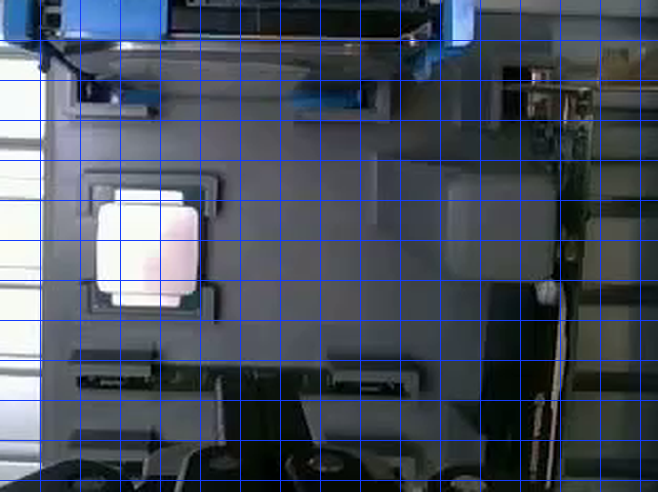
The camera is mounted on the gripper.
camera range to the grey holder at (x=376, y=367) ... 14.0 inches
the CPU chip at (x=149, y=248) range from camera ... 13.3 inches
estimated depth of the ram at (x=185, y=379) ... 14.1 inches
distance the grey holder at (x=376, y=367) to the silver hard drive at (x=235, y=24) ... 7.6 inches
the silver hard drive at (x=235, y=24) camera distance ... 7.9 inches
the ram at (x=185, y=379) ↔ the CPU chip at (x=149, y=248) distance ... 2.4 inches
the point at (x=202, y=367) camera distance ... 14.2 inches
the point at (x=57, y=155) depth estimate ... 13.4 inches
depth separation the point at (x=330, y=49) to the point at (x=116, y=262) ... 5.0 inches
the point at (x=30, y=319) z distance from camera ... 14.0 inches
